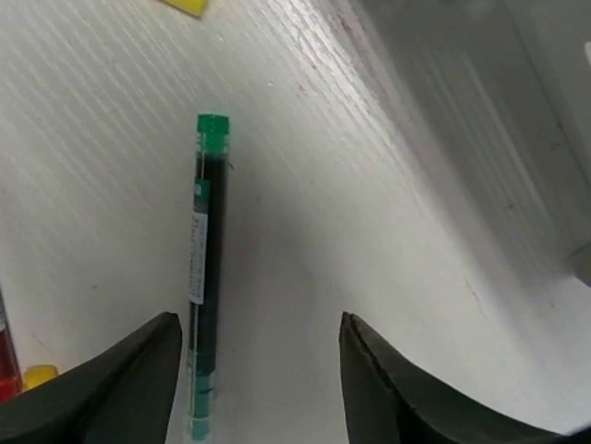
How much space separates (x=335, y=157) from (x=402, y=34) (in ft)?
0.131

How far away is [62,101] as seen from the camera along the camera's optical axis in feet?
0.517

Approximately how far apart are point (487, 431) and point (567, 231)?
0.127 metres

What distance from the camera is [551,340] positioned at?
0.616ft

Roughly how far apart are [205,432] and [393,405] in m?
0.122

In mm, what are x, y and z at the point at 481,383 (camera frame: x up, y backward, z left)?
(-60, -191, -68)

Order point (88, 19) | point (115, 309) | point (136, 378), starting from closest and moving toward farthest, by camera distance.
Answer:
point (136, 378)
point (88, 19)
point (115, 309)

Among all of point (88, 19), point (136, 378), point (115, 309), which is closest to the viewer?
point (136, 378)

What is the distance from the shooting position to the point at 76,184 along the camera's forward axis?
0.164m

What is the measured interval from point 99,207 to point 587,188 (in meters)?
0.157

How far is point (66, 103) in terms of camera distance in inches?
6.21

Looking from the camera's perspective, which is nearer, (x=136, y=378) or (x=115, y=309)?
(x=136, y=378)

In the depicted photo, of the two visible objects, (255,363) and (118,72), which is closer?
(118,72)

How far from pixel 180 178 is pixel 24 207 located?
51 millimetres

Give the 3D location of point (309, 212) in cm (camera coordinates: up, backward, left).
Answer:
(0.3, -17.1, -0.4)

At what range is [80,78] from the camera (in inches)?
6.15

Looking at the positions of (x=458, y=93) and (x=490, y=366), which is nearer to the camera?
(x=458, y=93)

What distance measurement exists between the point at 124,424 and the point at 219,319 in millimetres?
86

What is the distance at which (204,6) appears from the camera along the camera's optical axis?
0.150m

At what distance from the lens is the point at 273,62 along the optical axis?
158 mm

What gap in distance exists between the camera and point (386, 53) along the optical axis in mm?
159

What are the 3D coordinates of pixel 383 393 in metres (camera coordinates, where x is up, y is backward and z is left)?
(-0.029, -0.089, -0.015)

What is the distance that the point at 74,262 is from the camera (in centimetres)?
17.1
